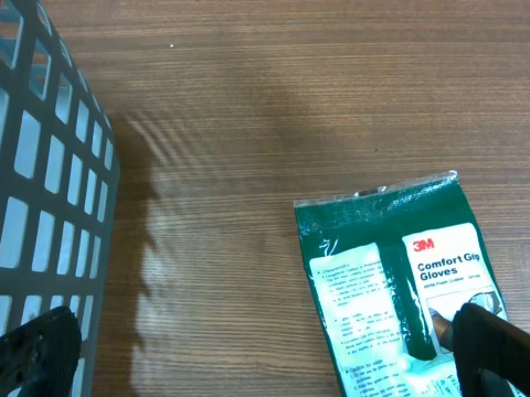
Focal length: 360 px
Can you tell me the distance from the gripper's fingers to the package? Report lengths in cm. 19.0
